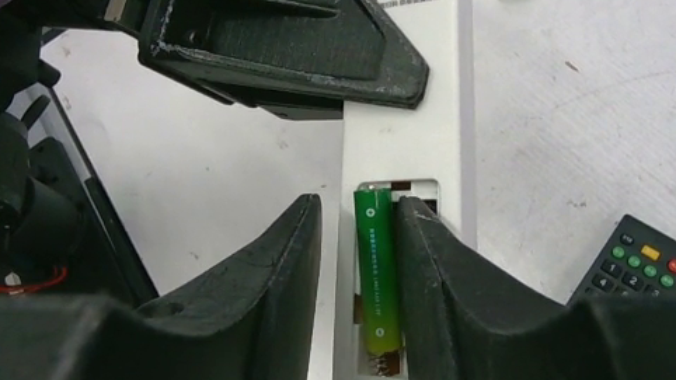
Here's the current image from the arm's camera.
[request] Fingertips to the slim white plastic remote control located at <407, 142>, what's the distance, in centimeters? Round it. Reply in plain English.
[reply] The slim white plastic remote control located at <407, 142> is 2 cm away.
[request] The green cylindrical battery located at <376, 289> is how far from the camera, in centimeters? Round it. Reply in plain English.
[reply] The green cylindrical battery located at <376, 289> sits about 14 cm away.
